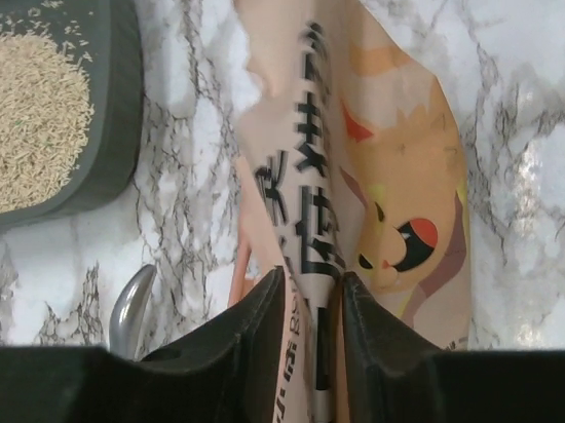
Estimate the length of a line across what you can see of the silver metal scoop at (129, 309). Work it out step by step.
True size ≈ 1.9 cm
Edges: (114, 306), (144, 313)
Size in pixels = sqrt((144 - 114)^2 + (313 - 306)^2) = 31 px
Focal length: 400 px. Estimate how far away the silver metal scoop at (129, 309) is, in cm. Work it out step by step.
Distance from the camera = focal length * true size / size in pixels = 400 * 1.9 / 31 = 24.5 cm
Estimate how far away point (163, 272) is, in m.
0.317
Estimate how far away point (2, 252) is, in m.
0.354
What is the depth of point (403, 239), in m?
0.180
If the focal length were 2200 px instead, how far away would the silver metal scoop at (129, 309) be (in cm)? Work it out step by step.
Distance from the camera = focal length * true size / size in pixels = 2200 * 1.9 / 31 = 134.8 cm
